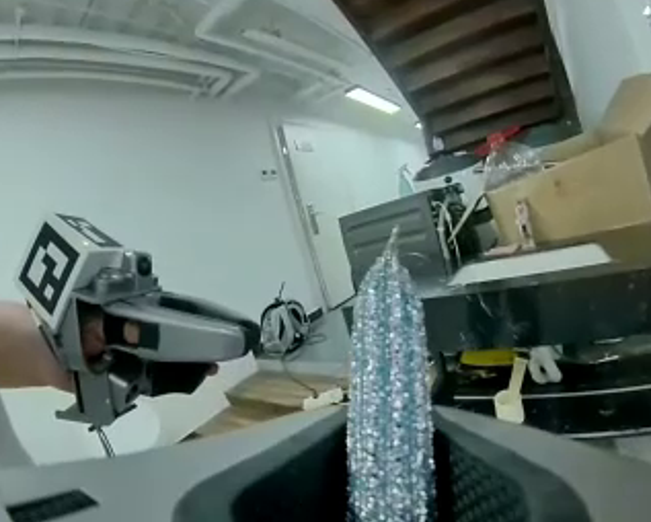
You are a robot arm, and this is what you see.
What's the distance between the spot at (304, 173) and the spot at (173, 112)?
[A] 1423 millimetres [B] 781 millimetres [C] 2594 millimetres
A
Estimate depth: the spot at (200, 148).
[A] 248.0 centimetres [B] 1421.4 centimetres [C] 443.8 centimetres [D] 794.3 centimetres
A
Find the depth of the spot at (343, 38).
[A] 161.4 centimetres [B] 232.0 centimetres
B
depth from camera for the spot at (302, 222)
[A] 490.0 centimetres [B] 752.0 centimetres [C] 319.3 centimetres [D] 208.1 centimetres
C
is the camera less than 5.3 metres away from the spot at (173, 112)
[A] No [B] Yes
B
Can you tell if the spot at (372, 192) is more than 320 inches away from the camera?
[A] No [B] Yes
A
